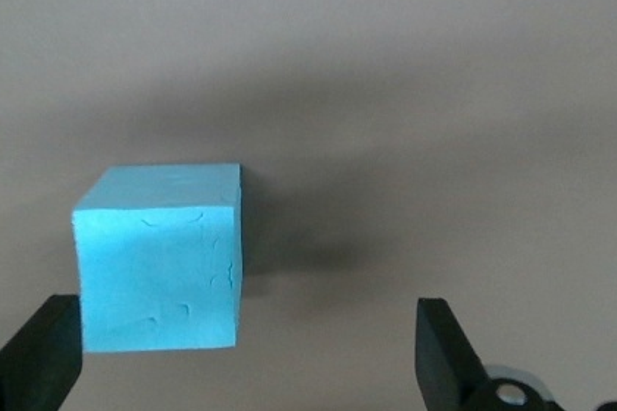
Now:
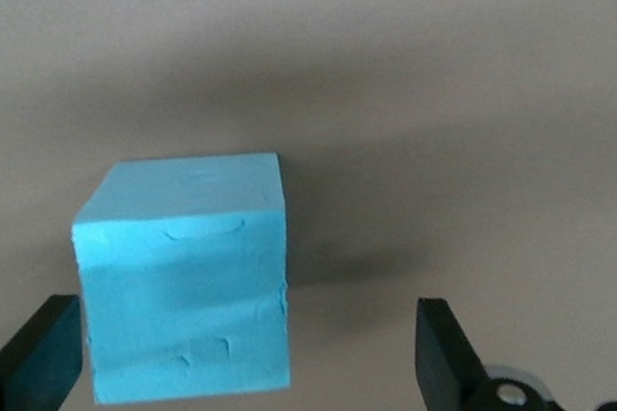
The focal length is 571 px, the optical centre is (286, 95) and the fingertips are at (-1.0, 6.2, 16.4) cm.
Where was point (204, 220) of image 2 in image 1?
[172, 212]
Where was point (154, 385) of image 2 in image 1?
[130, 339]
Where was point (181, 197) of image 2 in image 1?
[157, 194]
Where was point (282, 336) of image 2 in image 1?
[230, 305]
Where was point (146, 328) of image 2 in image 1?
[125, 293]
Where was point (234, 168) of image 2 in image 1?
[203, 173]
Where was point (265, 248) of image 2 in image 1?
[217, 235]
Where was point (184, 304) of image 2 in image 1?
[155, 276]
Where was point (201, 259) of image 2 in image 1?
[169, 241]
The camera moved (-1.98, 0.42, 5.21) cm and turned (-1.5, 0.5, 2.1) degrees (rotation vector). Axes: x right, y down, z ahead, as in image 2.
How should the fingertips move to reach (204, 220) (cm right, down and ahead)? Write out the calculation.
In image 1: (172, 212)
Lens distortion: small
Without the rotation = (172, 212) rotated by (1.5, -0.5, -2.1) degrees = (171, 201)
Shift in x = 171 - 204 = -33 px
Pixels from centre = 171 - 286 = -115 px
Depth = (focal length · move right - pixels from centre · move ahead) / shift = (571 · (-1.98) - (-115) · 5.21) / (-33) = (-1130.58 - (-599.15)) / (-33) = -531.43 / (-33) = 16.1 cm
Right of the camera = (x - centre x) · depth / focal length = (204 - 286) · 16.1 / 571 = -2.3 cm
Down from the camera = (y - centre y) · depth / focal length = (220 - 95) · 16.1 / 571 = 3.5 cm
From the fingertips = (right, down, depth) - fingertips = (-2.3, 3.5, 16.1) - (-1.0, 6.2, 16.4) = (-1.3, -2.7, -0.3) cm
Between the fingers? no
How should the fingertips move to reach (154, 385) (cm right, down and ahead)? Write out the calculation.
In image 1: (130, 339)
Lens distortion: small
Without the rotation = (130, 339) rotated by (1.5, -0.5, -2.1) degrees = (135, 328)
Shift in y = 328 - 385 = -57 px
Pixels from centre = 328 - 95 = 233 px
Depth = (focal length · move down - pixels from centre · move ahead) / shift = (571 · 0.42 - 233 · 5.21) / (-57) = (239.82 - 1213.93) / (-57) = -974.11 / (-57) = 17.1 cm
Right of the camera = (x - centre x) · depth / focal length = (154 - 286) · 17.1 / 571 = -4.0 cm
Down from the camera = (y - centre y) · depth / focal length = (385 - 95) · 17.1 / 571 = 8.7 cm
From the fingertips = (right, down, depth) - fingertips = (-4.0, 8.7, 17.1) - (-1.0, 6.2, 16.4) = (-3.0, 2.5, 0.7) cm
Between the fingers? no
